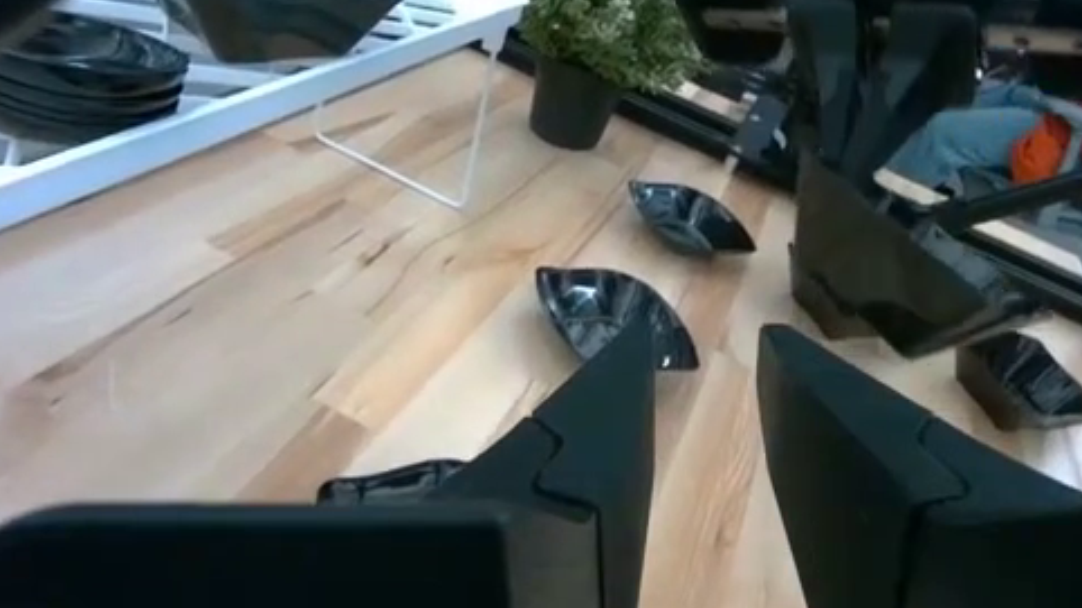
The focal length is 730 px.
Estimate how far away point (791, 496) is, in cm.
8.9
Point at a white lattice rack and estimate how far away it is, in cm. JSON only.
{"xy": [252, 93], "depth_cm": 25.7}
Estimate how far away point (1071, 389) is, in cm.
52.2
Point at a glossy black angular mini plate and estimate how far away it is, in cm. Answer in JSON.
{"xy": [598, 299], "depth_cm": 44.4}
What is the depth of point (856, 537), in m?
0.070
